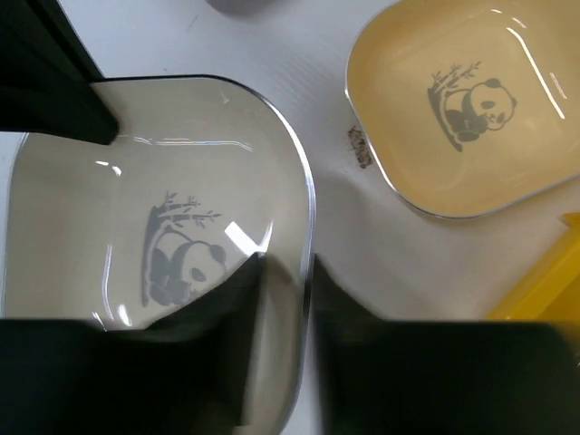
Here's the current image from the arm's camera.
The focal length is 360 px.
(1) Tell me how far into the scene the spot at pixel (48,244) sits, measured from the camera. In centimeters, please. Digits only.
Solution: 17.1
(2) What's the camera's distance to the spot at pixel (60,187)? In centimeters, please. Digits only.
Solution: 16.7
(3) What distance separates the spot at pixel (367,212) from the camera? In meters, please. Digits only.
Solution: 0.255
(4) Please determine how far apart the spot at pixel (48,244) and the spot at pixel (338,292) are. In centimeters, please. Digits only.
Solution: 15.1
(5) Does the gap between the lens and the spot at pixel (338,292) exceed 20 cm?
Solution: no
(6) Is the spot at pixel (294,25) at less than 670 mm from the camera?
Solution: yes
